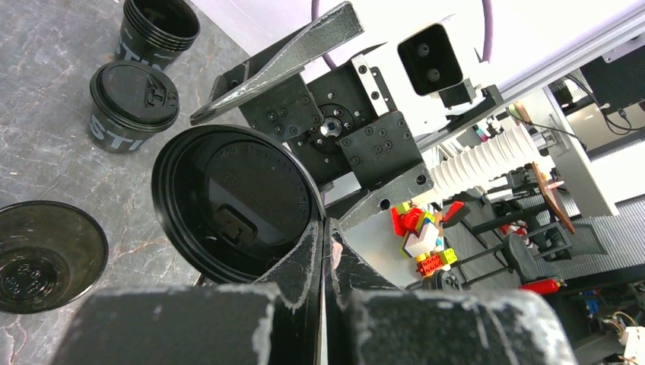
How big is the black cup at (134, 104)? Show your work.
Actual size ~ 10.4 cm
Edges: (134, 61), (134, 150)
Size in the image = 150 - 61 = 89 px
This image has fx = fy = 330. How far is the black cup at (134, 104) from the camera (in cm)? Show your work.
Distance = focal length * actual size / size in the image = 330 * 10.4 / 89 = 38.6 cm
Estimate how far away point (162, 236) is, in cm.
41.6
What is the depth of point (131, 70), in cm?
36.5
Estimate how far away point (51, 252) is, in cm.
33.1
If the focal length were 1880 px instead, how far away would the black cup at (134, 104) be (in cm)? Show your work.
Distance = focal length * actual size / size in the image = 1880 * 10.4 / 89 = 219.7 cm
